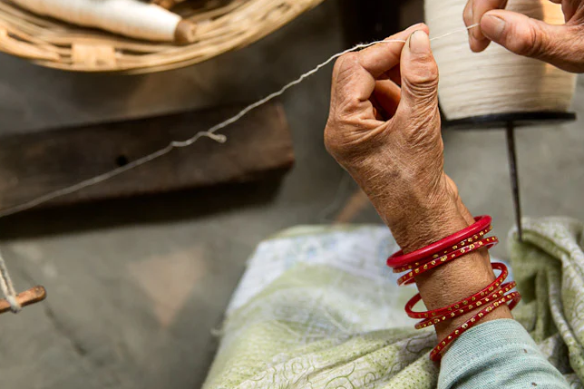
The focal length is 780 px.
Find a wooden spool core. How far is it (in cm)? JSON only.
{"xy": [495, 66], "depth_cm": 54.0}
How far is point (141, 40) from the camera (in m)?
0.650
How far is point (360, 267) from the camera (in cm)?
66.6
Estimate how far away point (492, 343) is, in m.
0.465
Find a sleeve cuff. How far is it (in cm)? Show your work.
Pixel: (481, 351)
Endpoints: (436, 379), (522, 326)
Apparent size = √((522 - 436)² + (379 - 326)²) = 101 px
Real size ≈ 6.1 cm
Depth = focal length · real size / apparent size = 780 · 6.1 / 101 = 47.1 cm
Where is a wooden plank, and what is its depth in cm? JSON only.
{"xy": [111, 151], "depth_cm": 69.8}
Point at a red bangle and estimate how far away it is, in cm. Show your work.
Pixel: (441, 245)
Endpoints: (387, 267), (491, 221)
Apparent size = √((491 - 387)² + (267 - 221)²) = 114 px
Real size ≈ 7.0 cm
Depth = focal length · real size / apparent size = 780 · 7.0 / 114 = 47.9 cm
